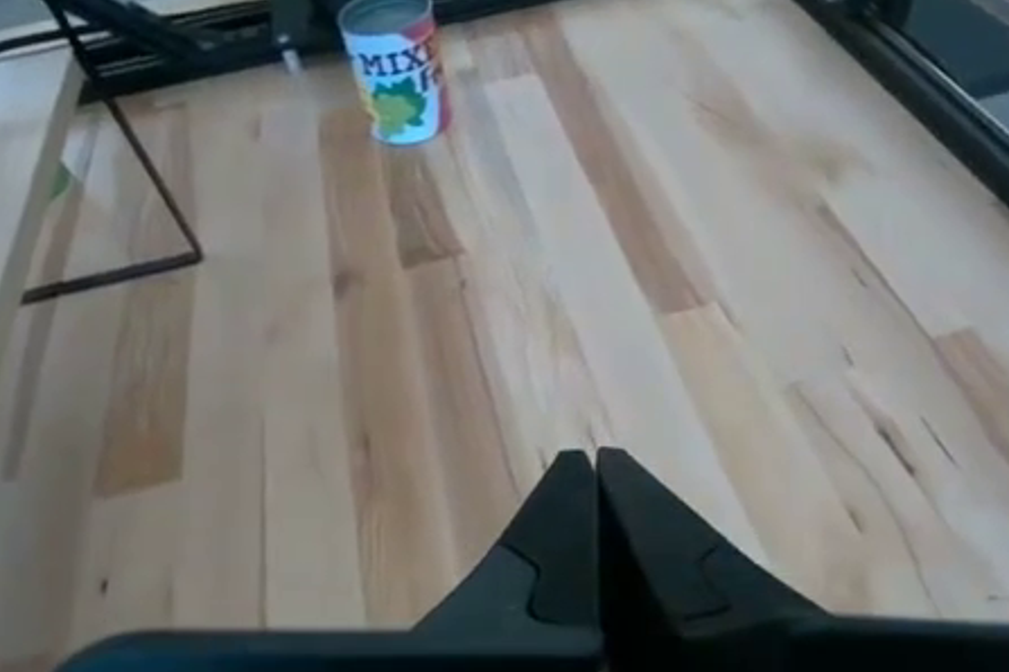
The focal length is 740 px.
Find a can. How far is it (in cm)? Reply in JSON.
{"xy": [389, 19], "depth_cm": 49.0}
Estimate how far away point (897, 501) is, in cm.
32.9
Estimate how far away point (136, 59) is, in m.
0.63
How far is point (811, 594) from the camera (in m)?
0.31
